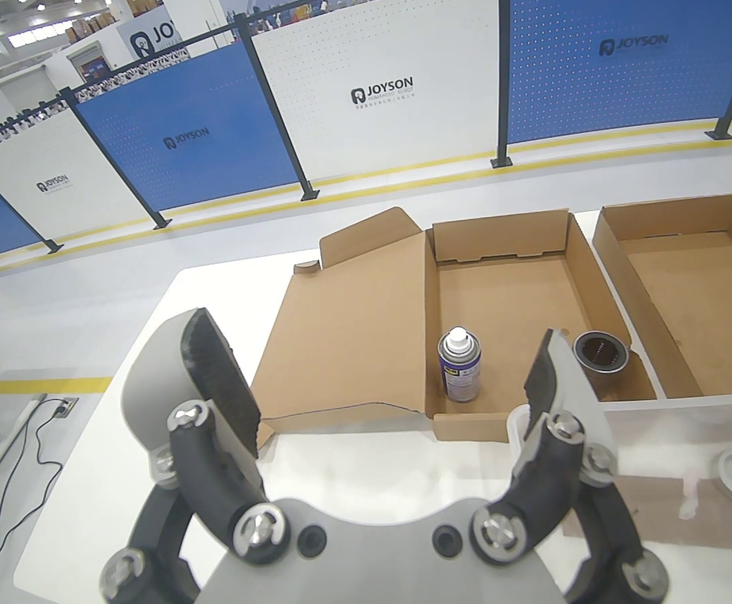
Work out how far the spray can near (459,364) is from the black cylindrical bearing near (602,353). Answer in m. I get 0.15m.
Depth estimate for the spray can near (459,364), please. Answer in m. 0.32m or so.
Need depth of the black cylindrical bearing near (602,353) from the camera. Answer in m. Roughly 0.32m.
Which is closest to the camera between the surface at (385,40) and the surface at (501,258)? the surface at (501,258)
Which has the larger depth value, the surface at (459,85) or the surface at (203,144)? The surface at (203,144) lies farther out.
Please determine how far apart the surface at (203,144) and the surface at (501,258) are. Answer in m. My estimate is 2.65m.
